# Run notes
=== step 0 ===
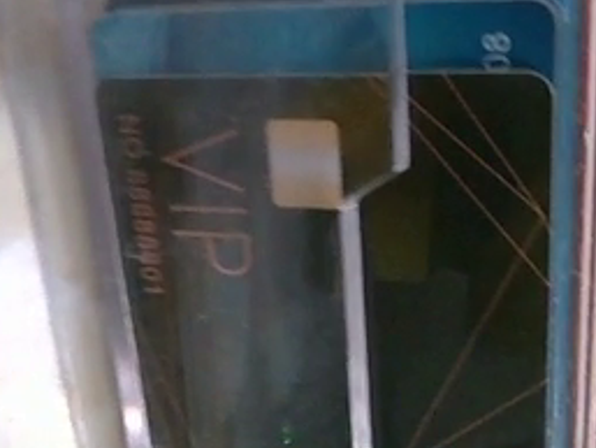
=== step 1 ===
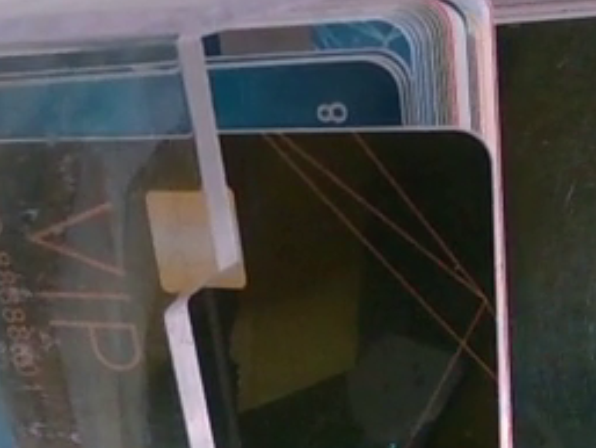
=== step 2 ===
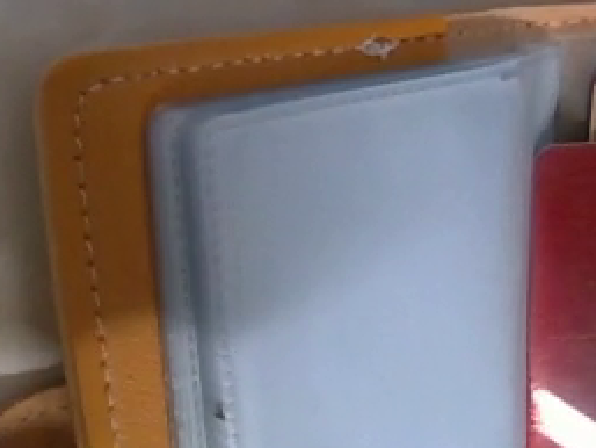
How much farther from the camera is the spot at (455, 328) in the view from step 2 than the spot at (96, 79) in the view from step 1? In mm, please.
49
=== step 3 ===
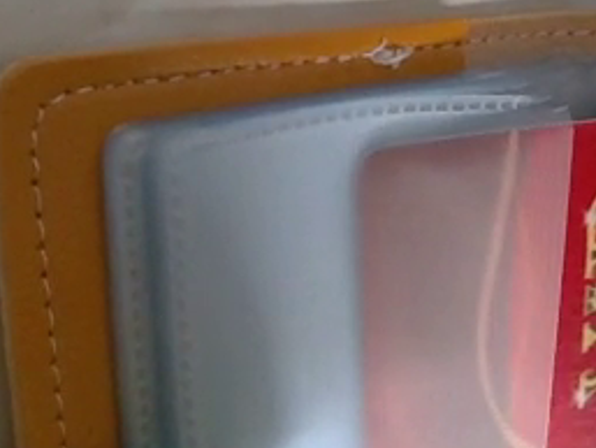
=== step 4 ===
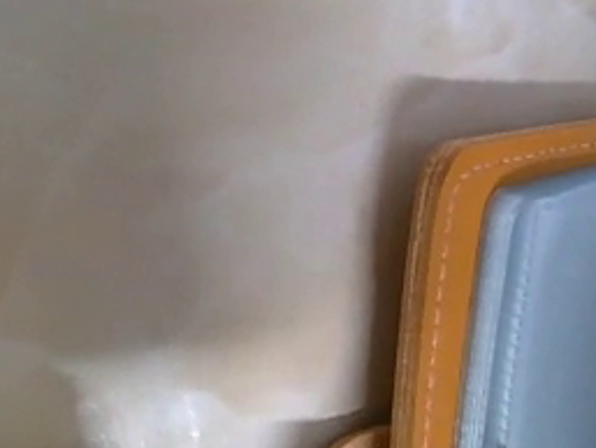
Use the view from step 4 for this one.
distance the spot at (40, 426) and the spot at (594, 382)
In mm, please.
88
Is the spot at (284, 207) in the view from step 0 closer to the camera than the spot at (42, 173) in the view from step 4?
No
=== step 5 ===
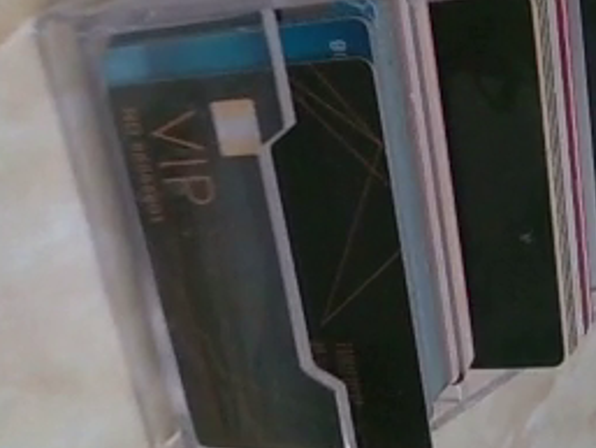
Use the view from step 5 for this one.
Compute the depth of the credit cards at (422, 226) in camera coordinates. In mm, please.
179
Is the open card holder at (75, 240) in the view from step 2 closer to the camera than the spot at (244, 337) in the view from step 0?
Yes
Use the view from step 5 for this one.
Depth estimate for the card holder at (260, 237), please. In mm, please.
179
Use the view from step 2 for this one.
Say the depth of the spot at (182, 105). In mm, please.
103
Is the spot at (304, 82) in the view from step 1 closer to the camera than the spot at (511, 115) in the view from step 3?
Yes
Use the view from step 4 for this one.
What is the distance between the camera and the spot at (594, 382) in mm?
143
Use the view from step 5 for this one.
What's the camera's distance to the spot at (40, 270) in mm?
183
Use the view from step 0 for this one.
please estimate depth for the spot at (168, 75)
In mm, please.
108
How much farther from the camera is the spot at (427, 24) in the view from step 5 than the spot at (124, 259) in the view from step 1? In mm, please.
82
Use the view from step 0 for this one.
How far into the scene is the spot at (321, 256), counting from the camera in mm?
111
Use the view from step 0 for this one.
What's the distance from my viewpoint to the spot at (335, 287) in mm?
113
